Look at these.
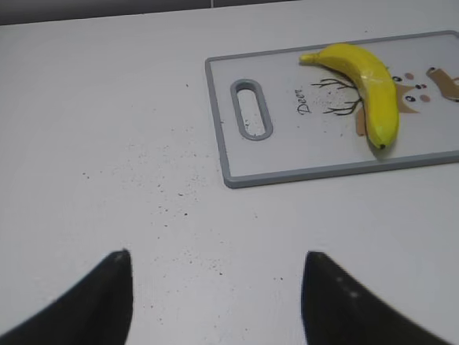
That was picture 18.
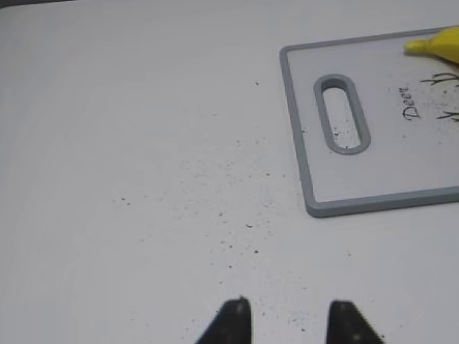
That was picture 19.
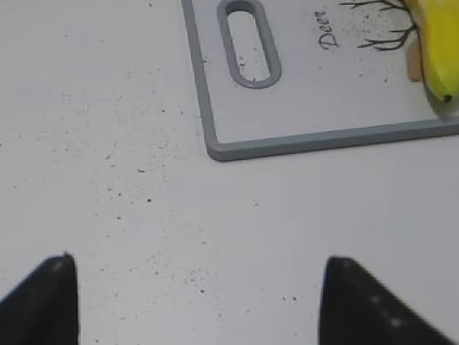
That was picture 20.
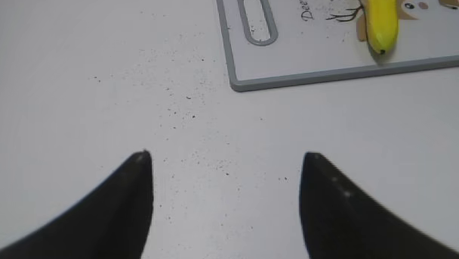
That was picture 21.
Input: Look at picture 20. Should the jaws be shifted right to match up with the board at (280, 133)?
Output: Yes.
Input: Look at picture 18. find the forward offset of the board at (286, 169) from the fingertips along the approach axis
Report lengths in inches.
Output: Approximately 12 in.
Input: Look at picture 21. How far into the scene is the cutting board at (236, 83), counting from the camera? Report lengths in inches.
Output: Approximately 16 in.
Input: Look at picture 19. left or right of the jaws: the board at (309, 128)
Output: Right.
